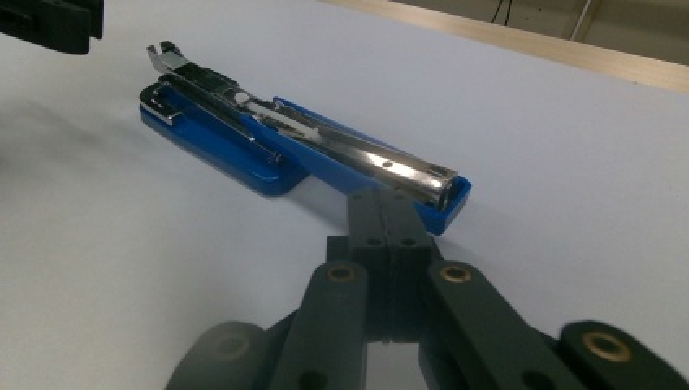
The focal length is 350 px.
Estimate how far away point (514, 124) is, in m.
0.219
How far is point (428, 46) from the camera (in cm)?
29.7
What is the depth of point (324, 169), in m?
0.158
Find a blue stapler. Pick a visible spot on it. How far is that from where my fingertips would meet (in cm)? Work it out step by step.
Where the fingertips would meet: at (371, 215), depth: about 11.2 cm
Blue stapler: at (264, 140), depth: about 17.8 cm
Ahead = object depth - fingertip depth = 17.8 - 11.2 = 6.6 cm
Right of the fingertips: about -4.9 cm
Down from the fingertips: about -3.4 cm
Total distance = sqrt(ahead^2 + right^2 + down^2) = sqrt(6.6^2 + (-4.9)^2 + (-3.4)^2) = 8.9 cm
